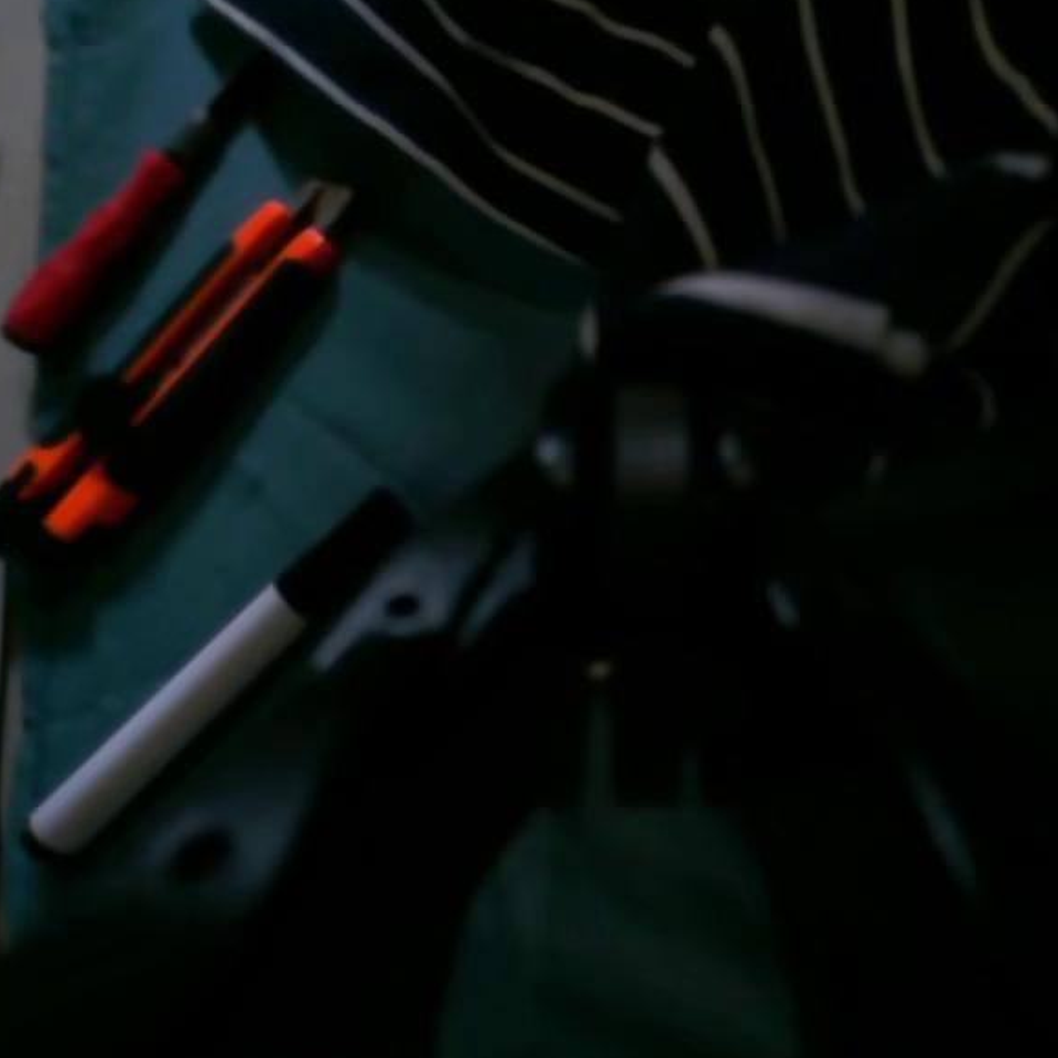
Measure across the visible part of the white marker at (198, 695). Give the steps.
Actual span ≈ 14.0 cm
Endpoints: (38, 847), (400, 505)
Span in the image = √((400 − 38)² + (847 − 505)²) = 498 px
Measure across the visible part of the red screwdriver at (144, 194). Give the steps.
Actual span ≈ 12.5 cm
Endpoints: (17, 344), (255, 66)
Span in the image = √((255 − 17)² + (344 − 66)²) = 366 px
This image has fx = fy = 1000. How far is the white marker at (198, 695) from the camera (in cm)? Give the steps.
Depth = focal length × actual span / span in the image = 1000 × 14.0 / 498 = 28.1 cm
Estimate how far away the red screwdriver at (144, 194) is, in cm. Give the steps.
Depth = focal length × actual span / span in the image = 1000 × 12.5 / 366 = 34.2 cm
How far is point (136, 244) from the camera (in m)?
0.339
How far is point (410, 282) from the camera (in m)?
0.307
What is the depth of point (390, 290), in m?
0.308
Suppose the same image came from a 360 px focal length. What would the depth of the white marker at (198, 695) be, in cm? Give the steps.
Depth = focal length × actual span / span in the image = 360 × 14.0 / 498 = 10.1 cm
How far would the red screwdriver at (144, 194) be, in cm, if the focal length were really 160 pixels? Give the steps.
Depth = focal length × actual span / span in the image = 160 × 12.5 / 366 = 5.5 cm
